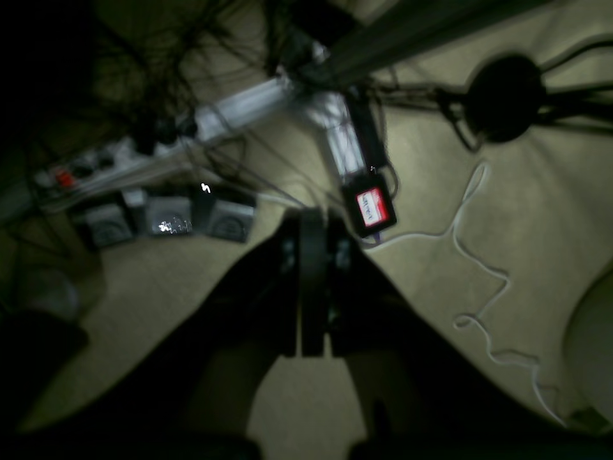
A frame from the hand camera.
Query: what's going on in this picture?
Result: it's a dim, blurry view past a dark gripper of a floor with a long power strip, tangled cables, some boxy dark items and a loose white cord.
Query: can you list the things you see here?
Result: i see a long power strip with a red switch, tangled dark cables, a few boxy plug-like items, a black item with a red and white label, a round black object, a thin white cord and dark gripper jaws.
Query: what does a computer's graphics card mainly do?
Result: renders images for the display
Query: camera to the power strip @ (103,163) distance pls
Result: ~594 millimetres
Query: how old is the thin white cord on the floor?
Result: i can't tell how old it is from a photo.
